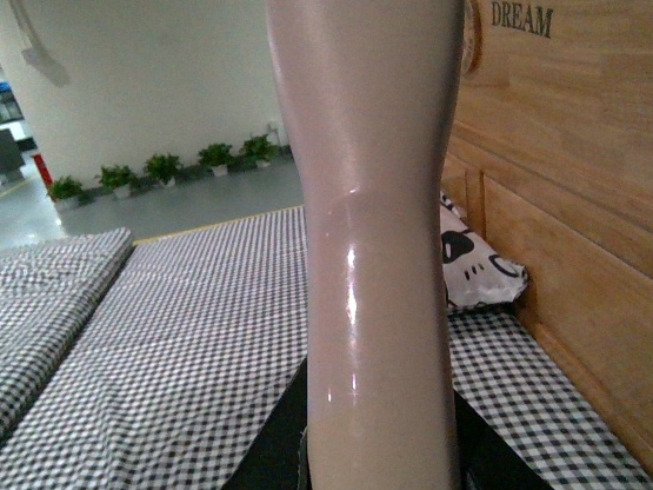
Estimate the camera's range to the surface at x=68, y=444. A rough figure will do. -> 32 inches
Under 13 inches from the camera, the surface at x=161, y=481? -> no
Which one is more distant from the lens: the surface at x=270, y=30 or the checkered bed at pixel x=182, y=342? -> the checkered bed at pixel x=182, y=342
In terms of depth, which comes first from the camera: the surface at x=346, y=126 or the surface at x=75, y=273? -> the surface at x=346, y=126
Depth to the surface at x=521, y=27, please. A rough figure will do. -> 28 inches
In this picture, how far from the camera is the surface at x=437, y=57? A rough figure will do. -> 3 inches
